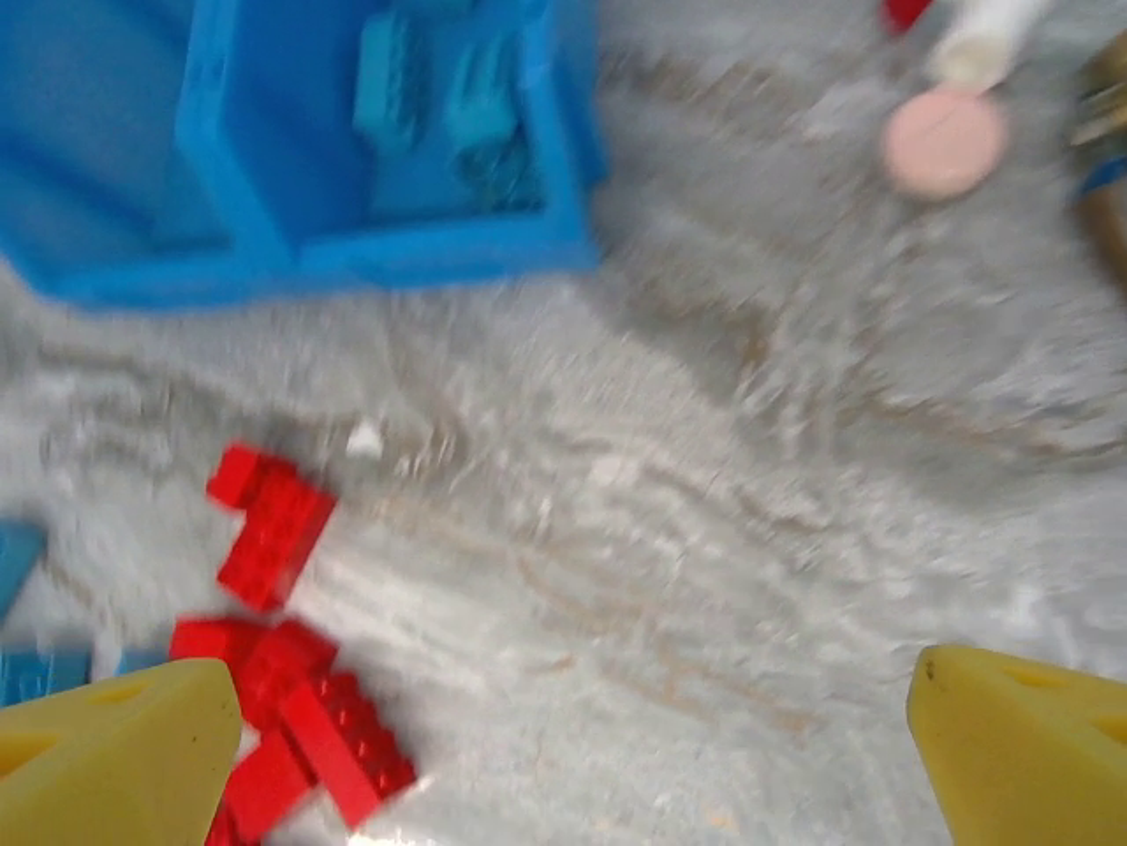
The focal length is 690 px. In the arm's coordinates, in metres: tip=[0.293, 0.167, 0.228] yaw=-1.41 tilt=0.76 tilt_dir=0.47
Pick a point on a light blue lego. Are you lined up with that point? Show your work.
Light blue lego: at (22, 538)
Spot straight below the gripper: (713, 637)
Gap right in the image ~ -0.379 m
Gap up in the image ~ 0.056 m
Image right, in the arm's axes = (cos(yaw), sin(yaw)) = (cos(-1.41), sin(-1.41)) = (0.160, -0.987)
Image up, in the arm's axes = (-sin(yaw), cos(yaw)) = (0.987, 0.160)
Move = gap right * image right + gap up * image up = -0.379 * (0.160, -0.987) + 0.056 * (0.987, 0.160) = (-0.005, 0.383) m
Goal = tip + move = (0.293, 0.167) + (-0.005, 0.383) = (0.288, 0.550) m
Length of the move = sqrt((-0.005)**2 + 0.383**2) = 0.383 m
Lined up (within 0.02 m)? 0.383 >= 0.02, so no
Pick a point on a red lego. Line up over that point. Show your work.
Red lego: at (330, 718)
Spot straight below the gripper: (713, 637)
Gap right in the image ~ -0.162 m
Gap up in the image ~ -0.031 m
Image right, in the arm's axes = (cos(yaw), sin(yaw)) = (cos(-1.41), sin(-1.41)) = (0.160, -0.987)
Image up, in the arm's axes = (-sin(yaw), cos(yaw)) = (0.987, 0.160)
Move = gap right * image right + gap up * image up = -0.162 * (0.160, -0.987) + (-0.031) * (0.987, 0.160) = (-0.057, 0.155) m
Goal = tip + move = (0.293, 0.167) + (-0.057, 0.155) = (0.236, 0.322) m
Length of the move = sqrt((-0.057)**2 + 0.155**2) = 0.165 m
Lined up before moving (within 0.02 m)? 0.165 >= 0.02, so no
